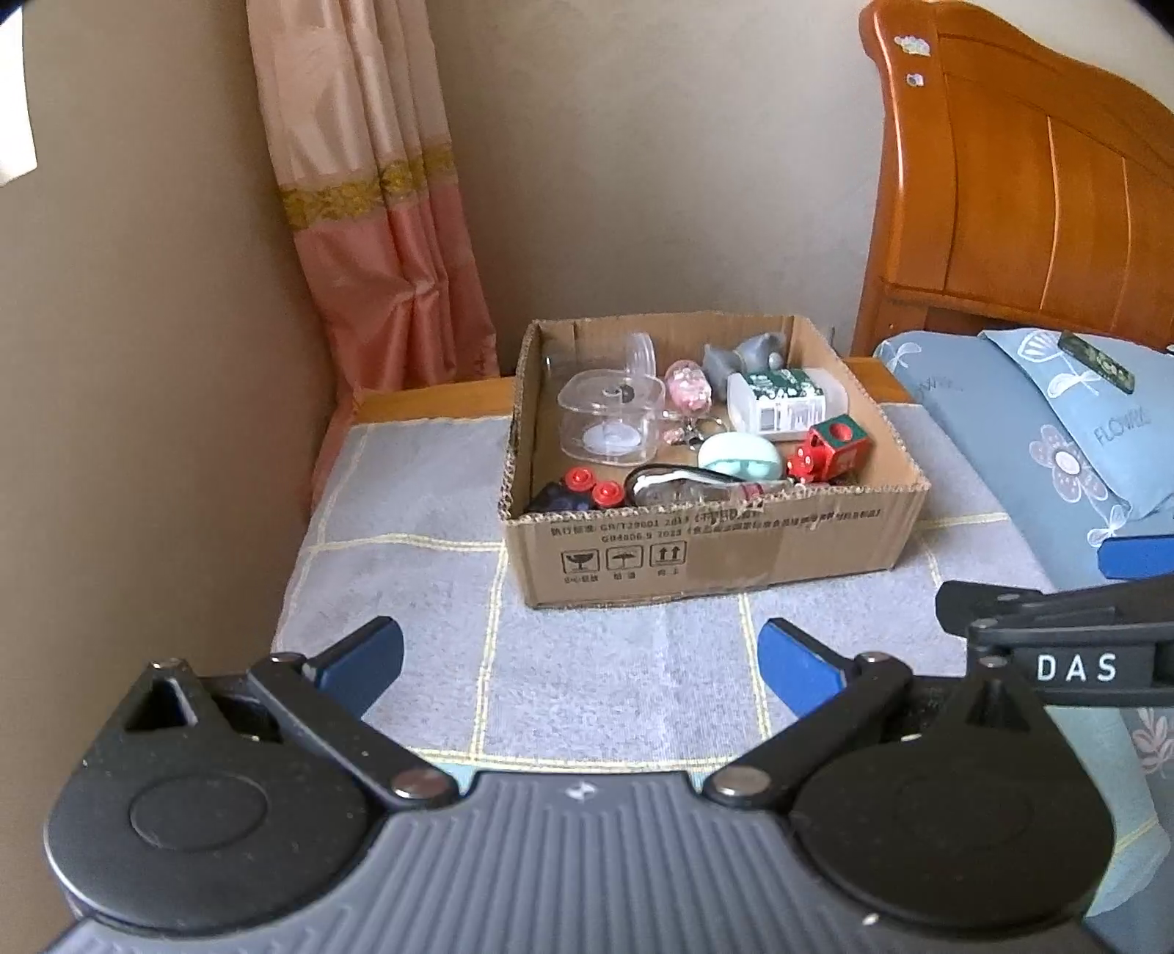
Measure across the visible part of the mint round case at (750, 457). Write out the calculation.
Actual span ≈ 6.1 cm
Edges: (699, 449), (784, 463)
Apparent span = √((784 - 699)² + (463 - 449)²) = 86 px
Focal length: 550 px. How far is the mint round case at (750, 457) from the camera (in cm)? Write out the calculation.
Distance from the camera = focal length × actual span / apparent span = 550 × 6.1 / 86 = 39.0 cm
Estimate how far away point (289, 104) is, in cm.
45.0
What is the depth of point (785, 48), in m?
0.64
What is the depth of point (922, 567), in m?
0.33
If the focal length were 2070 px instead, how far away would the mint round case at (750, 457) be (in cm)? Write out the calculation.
Distance from the camera = focal length × actual span / apparent span = 2070 × 6.1 / 86 = 146.8 cm
